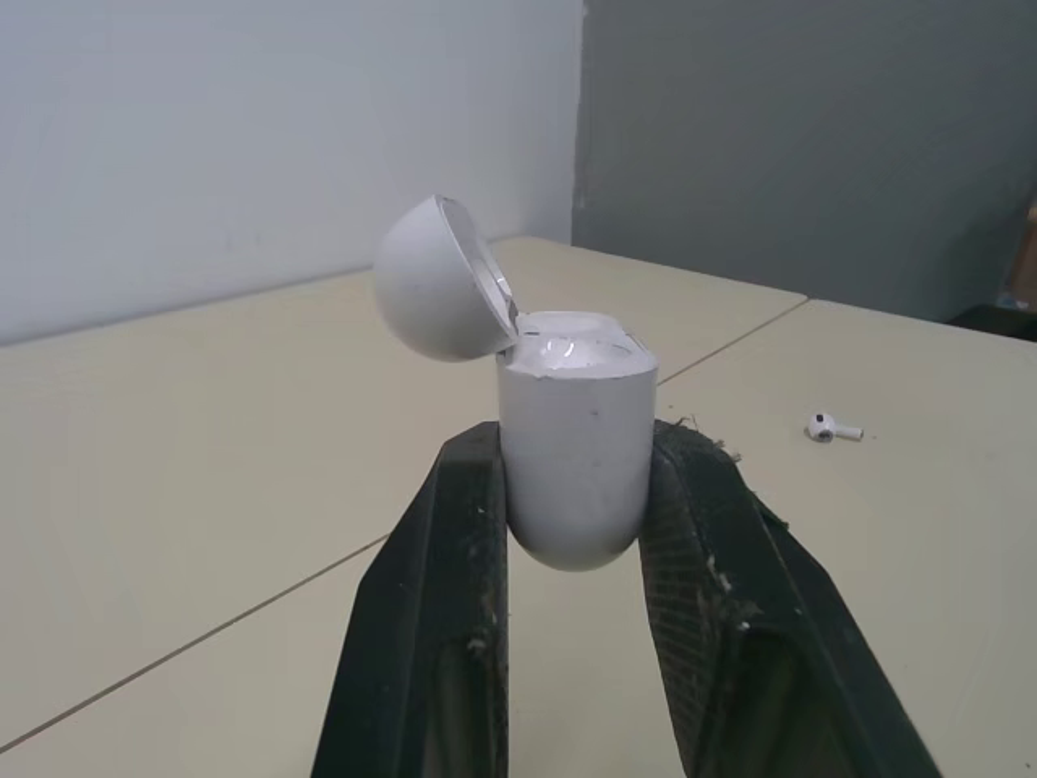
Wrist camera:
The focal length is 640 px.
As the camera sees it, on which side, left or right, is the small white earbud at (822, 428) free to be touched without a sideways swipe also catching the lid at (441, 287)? right
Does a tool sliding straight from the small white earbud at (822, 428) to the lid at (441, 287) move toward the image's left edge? yes
